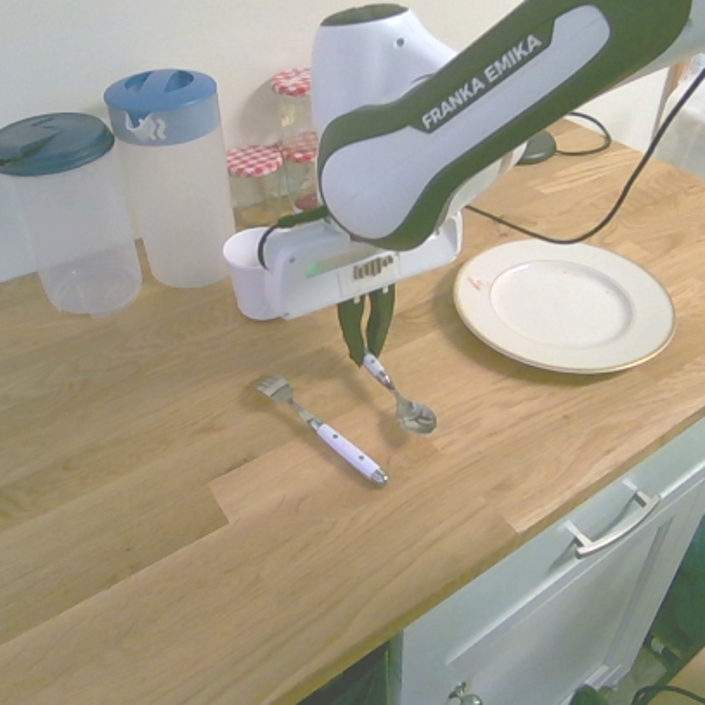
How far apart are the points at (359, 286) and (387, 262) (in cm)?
3.5
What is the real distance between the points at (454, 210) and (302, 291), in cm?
19.6
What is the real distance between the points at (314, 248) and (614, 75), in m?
0.31
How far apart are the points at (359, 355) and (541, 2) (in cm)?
42.5
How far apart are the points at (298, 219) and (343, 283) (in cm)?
7.9
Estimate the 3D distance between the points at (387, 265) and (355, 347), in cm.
9.9
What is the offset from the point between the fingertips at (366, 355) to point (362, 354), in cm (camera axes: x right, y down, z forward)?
-0.4, -0.4, -2.1
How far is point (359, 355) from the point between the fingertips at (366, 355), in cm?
2.3
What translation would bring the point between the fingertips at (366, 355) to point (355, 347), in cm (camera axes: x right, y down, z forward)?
-1.1, -1.2, -2.9
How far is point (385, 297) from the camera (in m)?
0.67
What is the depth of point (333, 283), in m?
0.62
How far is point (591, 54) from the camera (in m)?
0.34
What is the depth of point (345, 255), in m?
0.61
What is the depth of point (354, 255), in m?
0.62
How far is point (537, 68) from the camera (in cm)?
35.4
